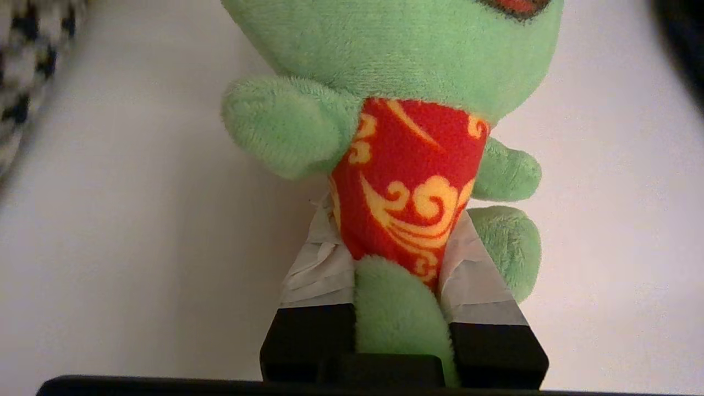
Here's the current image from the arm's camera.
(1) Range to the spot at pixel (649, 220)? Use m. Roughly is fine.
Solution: 0.24 m.
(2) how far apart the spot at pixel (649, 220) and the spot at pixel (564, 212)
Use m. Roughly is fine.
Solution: 0.08 m.
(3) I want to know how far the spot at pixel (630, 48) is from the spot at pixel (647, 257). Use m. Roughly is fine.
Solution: 0.23 m.
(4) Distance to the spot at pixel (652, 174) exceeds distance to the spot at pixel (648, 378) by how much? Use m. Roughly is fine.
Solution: 0.08 m.
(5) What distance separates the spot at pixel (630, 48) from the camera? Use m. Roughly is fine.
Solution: 0.34 m.
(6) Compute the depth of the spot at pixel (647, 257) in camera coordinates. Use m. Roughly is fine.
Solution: 0.22 m.
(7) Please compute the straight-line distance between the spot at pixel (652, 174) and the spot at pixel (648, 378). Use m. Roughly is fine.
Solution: 0.15 m.
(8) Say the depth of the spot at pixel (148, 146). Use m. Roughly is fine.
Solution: 0.21 m.
